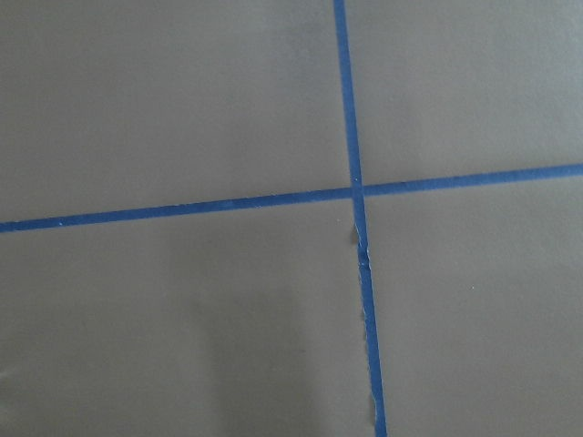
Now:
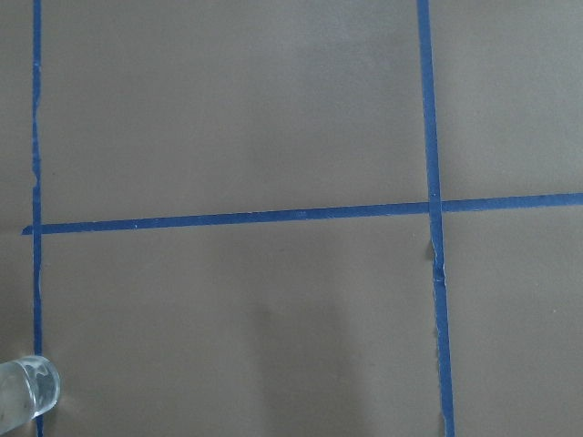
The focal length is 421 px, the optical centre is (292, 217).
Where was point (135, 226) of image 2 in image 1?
[59, 224]
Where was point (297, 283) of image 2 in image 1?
[226, 274]
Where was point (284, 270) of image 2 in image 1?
[213, 262]
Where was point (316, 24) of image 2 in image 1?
[235, 14]
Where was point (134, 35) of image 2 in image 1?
[52, 30]
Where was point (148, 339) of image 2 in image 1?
[78, 339]
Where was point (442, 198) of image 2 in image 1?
[363, 183]
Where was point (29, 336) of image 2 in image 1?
out of view
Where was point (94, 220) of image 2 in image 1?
[17, 220]
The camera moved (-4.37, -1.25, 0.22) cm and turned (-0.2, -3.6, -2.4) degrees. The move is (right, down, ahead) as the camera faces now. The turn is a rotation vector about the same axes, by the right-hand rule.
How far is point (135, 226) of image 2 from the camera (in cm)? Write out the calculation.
In image 1: (59, 224)
Lens distortion: small
Without the rotation = (59, 224) rotated by (0.2, 3.6, 2.4) degrees = (92, 213)
Disparity in x = 92 − 135 = -43 px
Pixels from centre = 92 − 292 = -200 px
Depth = (focal length × move right − pixels from centre × move ahead) / disparity = (421 × (-4.37) − (-200) × 0.22) / (-43) = (-1839.77 − (-44)) / (-43) = -1795.77 / (-43) = 41.8 cm
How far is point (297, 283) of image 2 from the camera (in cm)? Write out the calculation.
In image 1: (226, 274)
Lens distortion: small
Without the rotation = (226, 274) rotated by (0.2, 3.6, 2.4) degrees = (251, 270)
Disparity in x = 251 − 297 = -46 px
Pixels from centre = 251 − 292 = -41 px
Depth = (focal length × move right − pixels from centre × move ahead) / disparity = (421 × (-4.37) − (-41) × 0.22) / (-46) = (-1839.77 − (-9.02)) / (-46) = -1830.75 / (-46) = 39.8 cm
